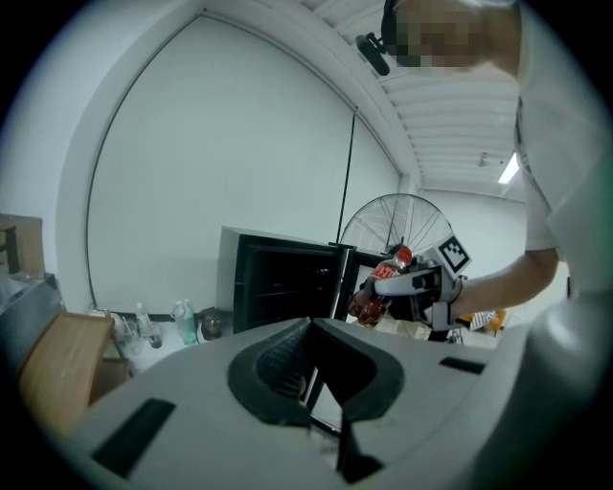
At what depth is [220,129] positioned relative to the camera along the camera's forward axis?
605mm

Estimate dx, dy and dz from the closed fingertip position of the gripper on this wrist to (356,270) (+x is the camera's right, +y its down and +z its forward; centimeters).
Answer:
(16.2, 3.9, 37.4)

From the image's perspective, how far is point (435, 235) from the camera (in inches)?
29.61

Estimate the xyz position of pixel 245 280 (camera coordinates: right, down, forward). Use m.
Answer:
(-0.141, 0.084, 0.306)

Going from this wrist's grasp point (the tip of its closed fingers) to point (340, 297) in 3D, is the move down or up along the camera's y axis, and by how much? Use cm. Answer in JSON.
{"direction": "down", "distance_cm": 13.9}

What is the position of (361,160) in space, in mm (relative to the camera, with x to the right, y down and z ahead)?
(624, -975, 1486)

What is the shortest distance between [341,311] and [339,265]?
0.563ft

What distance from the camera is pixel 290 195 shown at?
3.277 ft

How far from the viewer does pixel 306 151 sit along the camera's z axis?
39.71 inches

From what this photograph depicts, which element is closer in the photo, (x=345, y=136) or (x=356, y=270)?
(x=356, y=270)

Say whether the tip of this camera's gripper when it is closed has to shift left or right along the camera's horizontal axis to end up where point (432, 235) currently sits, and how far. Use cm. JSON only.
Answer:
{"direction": "right", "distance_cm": 79.4}

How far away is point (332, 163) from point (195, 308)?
1534 mm

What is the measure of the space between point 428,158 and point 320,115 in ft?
8.002

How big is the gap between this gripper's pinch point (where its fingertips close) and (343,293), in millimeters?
416

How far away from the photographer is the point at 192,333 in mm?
595

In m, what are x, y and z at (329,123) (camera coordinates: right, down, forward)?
(0.193, -1.101, 1.091)

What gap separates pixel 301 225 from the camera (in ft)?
3.649

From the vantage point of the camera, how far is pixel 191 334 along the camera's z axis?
583 millimetres

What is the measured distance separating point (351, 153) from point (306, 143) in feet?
2.078

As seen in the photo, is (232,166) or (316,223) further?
(316,223)

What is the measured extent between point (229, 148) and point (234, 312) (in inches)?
32.80

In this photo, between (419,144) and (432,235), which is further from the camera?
(419,144)

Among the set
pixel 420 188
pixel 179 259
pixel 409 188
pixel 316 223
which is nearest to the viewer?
pixel 179 259

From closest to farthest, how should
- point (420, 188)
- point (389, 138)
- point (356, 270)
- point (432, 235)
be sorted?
point (356, 270) < point (432, 235) < point (389, 138) < point (420, 188)

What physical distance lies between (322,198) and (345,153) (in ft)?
1.944

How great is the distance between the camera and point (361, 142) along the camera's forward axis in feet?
4.735

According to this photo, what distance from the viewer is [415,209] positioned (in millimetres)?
768
